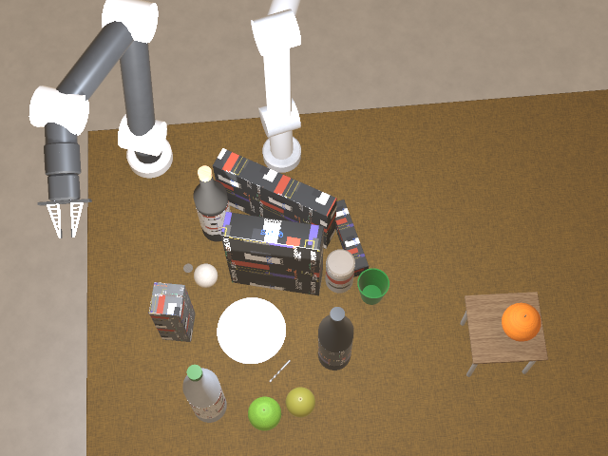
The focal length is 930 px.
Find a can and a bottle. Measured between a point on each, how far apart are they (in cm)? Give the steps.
Can: at (339, 271), depth ≈ 210.6 cm
Bottle: at (335, 340), depth ≈ 195.2 cm
Gap across the image ≈ 13.9 cm
Depth gap = 210.6 − 195.2 = 15.4 cm
Distance = √(gap across the image² + depth gap²) = √(13.9² + 15.4²) = 20.7 cm
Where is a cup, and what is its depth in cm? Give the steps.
Pixel: (372, 285)
Edges: (359, 277), (385, 294)
Span in pixels = √((385 − 359)² + (294 − 277)²) = 31 px
True span ≈ 7.6 cm
Depth = focal length × true span / span in pixels = 930 × 7.6 / 31 = 228.0 cm
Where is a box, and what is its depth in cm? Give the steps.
Pixel: (274, 253)
Edges: (223, 246), (322, 261)
Span in pixels = √((322 − 223)² + (261 − 246)²) = 100 px
True span ≈ 21.6 cm
Depth = focal length × true span / span in pixels = 930 × 21.6 / 100 = 200.9 cm
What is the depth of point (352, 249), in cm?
220.6
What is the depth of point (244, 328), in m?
2.177
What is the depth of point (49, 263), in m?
2.897
